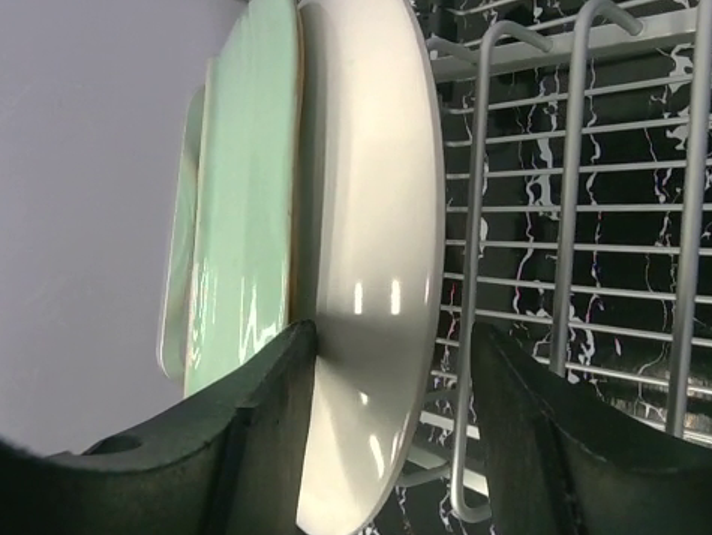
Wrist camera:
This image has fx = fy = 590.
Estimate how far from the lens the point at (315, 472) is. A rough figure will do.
Roughly 17 centimeters from the viewpoint.
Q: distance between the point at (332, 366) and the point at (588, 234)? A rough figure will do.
Looks like 28 centimeters.
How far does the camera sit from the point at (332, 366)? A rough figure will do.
That's 15 centimeters.
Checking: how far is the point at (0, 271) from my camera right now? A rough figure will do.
Approximately 62 centimeters.
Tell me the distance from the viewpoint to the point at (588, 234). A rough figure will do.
Around 38 centimeters.
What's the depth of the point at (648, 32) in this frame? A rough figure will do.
16 centimeters or so.
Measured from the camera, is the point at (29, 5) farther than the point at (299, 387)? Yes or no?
Yes
